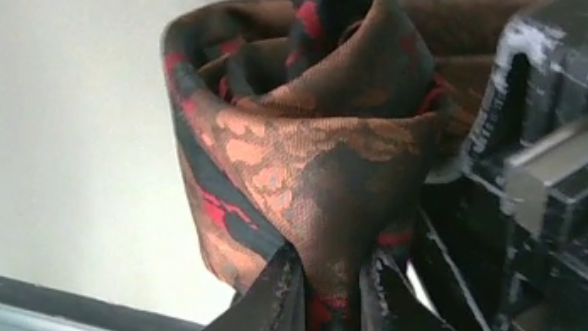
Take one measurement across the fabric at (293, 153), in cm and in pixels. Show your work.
True span: about 5.5 cm
Edge pixels: (169, 98), (414, 207)
Apparent span = sqrt((414 - 169)^2 + (207 - 98)^2) = 268 px
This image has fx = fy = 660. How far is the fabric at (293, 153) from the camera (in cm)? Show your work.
Depth = focal length * true span / apparent span = 660 * 5.5 / 268 = 13.5 cm
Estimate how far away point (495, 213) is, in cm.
14.8
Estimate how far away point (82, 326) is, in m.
0.301
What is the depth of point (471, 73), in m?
0.164
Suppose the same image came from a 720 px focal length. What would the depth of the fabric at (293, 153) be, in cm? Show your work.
Depth = focal length * true span / apparent span = 720 * 5.5 / 268 = 14.8 cm
